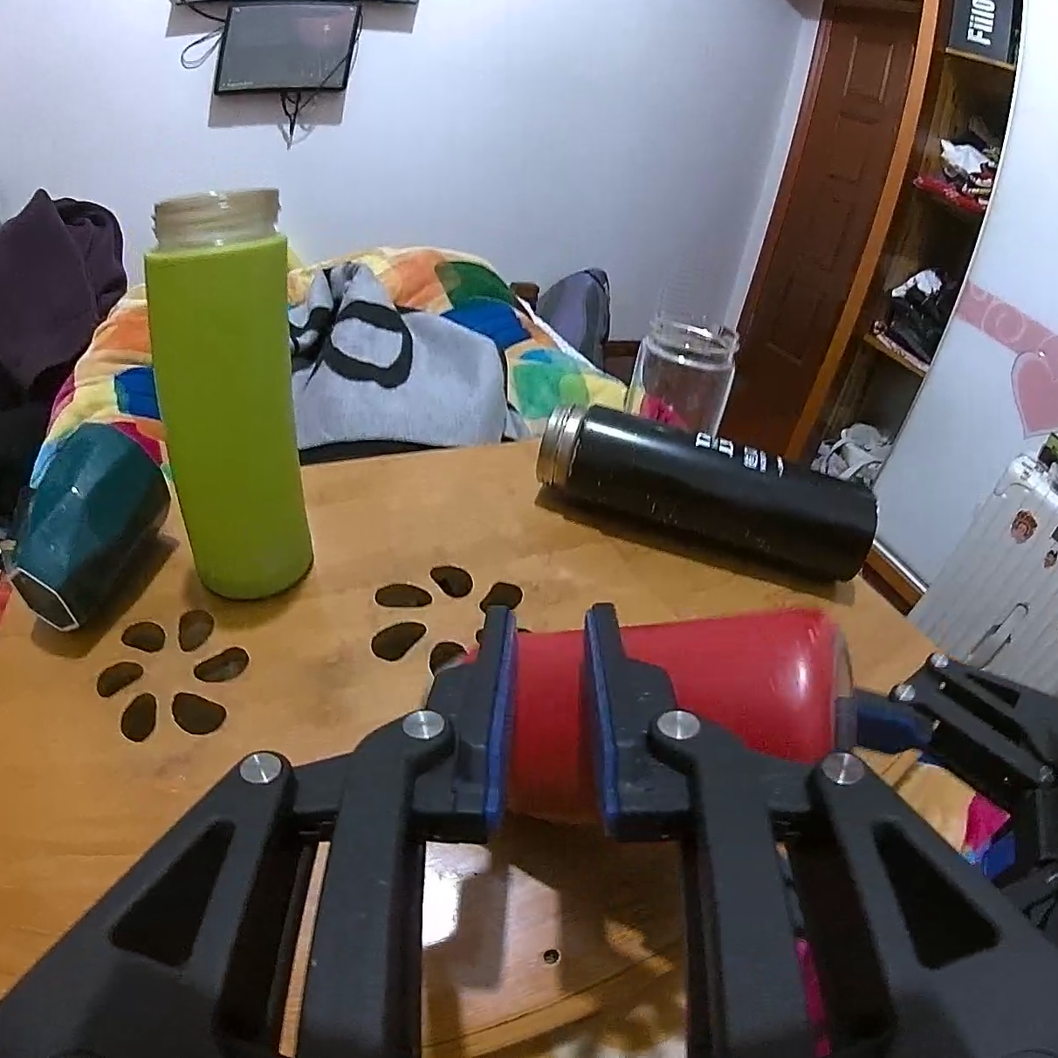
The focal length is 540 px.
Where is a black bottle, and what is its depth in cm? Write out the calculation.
Pixel: (745, 500)
Edge pixels: (693, 535), (723, 439)
Apparent span = sqrt((723 - 693)**2 + (535 - 439)**2) = 101 px
Actual span ~ 5.9 cm
Distance from the camera = focal length * actual span / apparent span = 540 * 5.9 / 101 = 31.5 cm
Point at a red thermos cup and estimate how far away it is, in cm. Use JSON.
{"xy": [769, 677], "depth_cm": 9.9}
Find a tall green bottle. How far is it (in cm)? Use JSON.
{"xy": [216, 267], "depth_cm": 14.9}
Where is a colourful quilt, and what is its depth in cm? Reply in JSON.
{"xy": [109, 386], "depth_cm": 49.1}
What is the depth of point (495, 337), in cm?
82.0
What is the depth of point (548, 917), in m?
0.13
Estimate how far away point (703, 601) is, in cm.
28.3
